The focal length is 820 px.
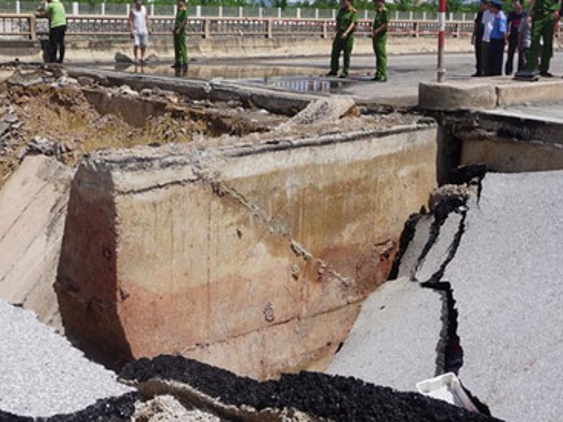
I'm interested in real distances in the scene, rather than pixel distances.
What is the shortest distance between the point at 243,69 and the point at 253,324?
27.4 ft

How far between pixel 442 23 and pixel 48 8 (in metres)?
7.74

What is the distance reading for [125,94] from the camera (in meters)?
11.4

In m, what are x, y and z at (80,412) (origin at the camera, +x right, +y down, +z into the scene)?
(-1.05, 1.04, 4.26)

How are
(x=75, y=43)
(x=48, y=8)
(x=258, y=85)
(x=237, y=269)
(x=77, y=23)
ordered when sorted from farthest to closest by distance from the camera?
(x=77, y=23) > (x=75, y=43) > (x=48, y=8) > (x=258, y=85) > (x=237, y=269)

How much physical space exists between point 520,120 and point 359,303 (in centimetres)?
230

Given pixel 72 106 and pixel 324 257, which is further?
pixel 72 106

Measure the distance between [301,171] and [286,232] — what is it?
553mm

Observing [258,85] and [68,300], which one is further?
[258,85]

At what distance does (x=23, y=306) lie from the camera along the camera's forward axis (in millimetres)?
9753

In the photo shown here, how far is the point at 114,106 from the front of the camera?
1161cm

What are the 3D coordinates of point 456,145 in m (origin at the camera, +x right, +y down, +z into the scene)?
(1.79, -0.68, 8.44)

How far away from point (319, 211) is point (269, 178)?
0.68 metres

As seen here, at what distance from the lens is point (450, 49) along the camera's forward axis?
26.6m

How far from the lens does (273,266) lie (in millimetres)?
7089

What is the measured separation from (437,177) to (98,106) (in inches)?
226

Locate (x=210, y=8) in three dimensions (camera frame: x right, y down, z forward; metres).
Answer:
(-2.85, -8.15, 32.70)

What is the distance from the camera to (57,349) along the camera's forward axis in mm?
5623

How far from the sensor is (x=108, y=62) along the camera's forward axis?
55.6ft

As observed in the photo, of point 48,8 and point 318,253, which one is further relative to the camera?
point 48,8

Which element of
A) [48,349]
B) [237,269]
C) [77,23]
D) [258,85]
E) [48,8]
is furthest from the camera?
[77,23]

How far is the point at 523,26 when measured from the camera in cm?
1404

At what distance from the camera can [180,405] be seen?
4.14m
